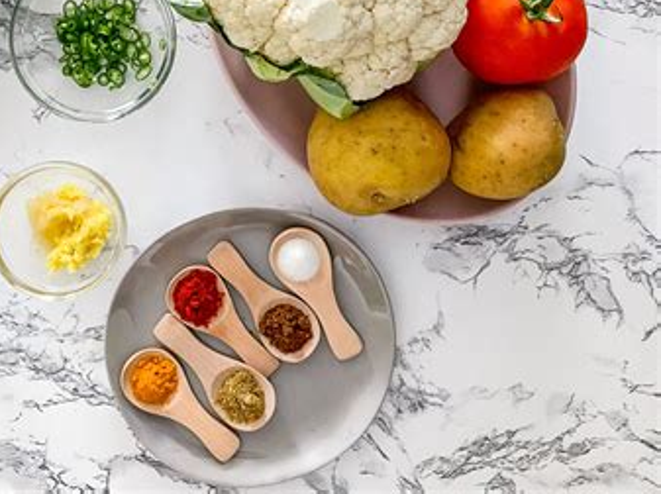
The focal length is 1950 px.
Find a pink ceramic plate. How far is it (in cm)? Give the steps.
Position in the image: (428, 87)
Edge pixels: (271, 138), (573, 71)
Size in pixels = sqrt((573 - 271)^2 + (138 - 71)^2) = 309 px
Actual size: about 19.2 cm
Depth = focal length * actual size / size in pixels = 1950 * 19.2 / 309 = 121.2 cm
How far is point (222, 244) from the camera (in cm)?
124.2
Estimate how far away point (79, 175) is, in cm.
124.2
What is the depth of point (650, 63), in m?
1.256
